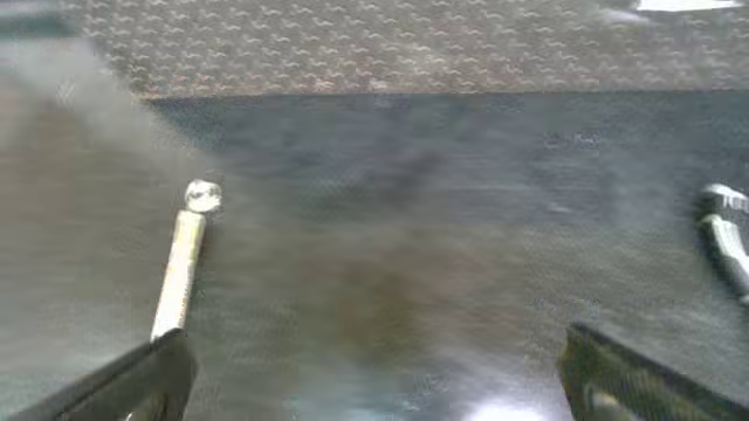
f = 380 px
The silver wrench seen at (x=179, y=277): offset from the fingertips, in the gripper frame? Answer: 6.5 inches left, then 4.6 inches down, then 7.3 inches forward.
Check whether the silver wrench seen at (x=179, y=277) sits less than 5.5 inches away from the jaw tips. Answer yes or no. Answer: No.
